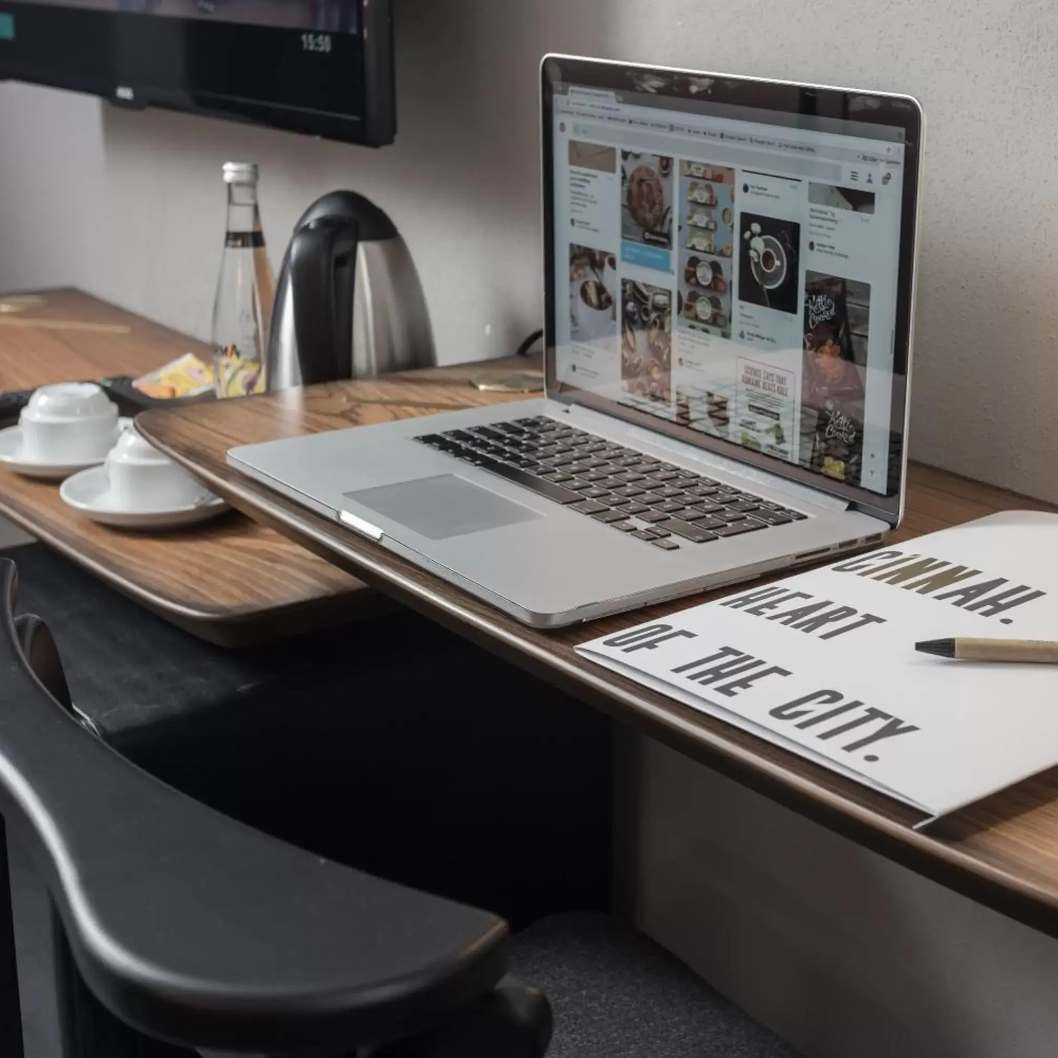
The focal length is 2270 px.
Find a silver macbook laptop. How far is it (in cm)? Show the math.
Position in the image: (667, 356)
Endpoints: (448, 579), (915, 103)
Span in pixels = sqrt((915 - 448)**2 + (579 - 103)**2) = 667 px
True span ~ 40.6 cm
Depth = focal length * true span / span in pixels = 2270 * 40.6 / 667 = 138.2 cm
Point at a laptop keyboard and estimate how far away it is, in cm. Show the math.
Position in the image: (613, 483)
Endpoints: (413, 438), (801, 521)
Span in pixels = sqrt((801 - 413)**2 + (521 - 438)**2) = 397 px
True span ~ 24.5 cm
Depth = focal length * true span / span in pixels = 2270 * 24.5 / 397 = 140.1 cm
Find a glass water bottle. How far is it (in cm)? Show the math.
Position in the image: (242, 291)
Endpoints: (240, 395), (244, 162)
Span in pixels = sqrt((244 - 240)**2 + (395 - 162)**2) = 233 px
True span ~ 19.0 cm
Depth = focal length * true span / span in pixels = 2270 * 19.0 / 233 = 185.1 cm
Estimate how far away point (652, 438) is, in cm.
148.0
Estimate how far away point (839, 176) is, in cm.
130.7
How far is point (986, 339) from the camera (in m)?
1.47
